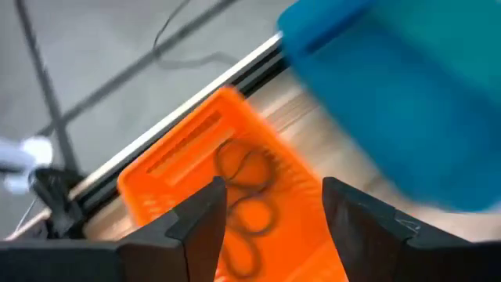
1. Please estimate the fingertips' distance from the orange basket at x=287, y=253.
114mm
